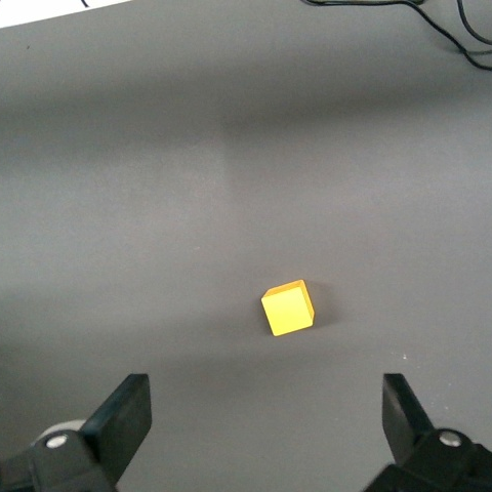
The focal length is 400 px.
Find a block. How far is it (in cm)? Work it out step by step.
Pixel: (288, 309)
Endpoints: (265, 316), (311, 301)
Apparent span = sqrt((311 - 265)^2 + (316 - 301)^2) = 48 px
Real span ≈ 5.9 cm
Distance = focal length * real span / apparent span = 400 * 5.9 / 48 = 49.2 cm
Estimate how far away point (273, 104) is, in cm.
50.5
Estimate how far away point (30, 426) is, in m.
0.597
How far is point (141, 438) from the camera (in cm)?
14.5
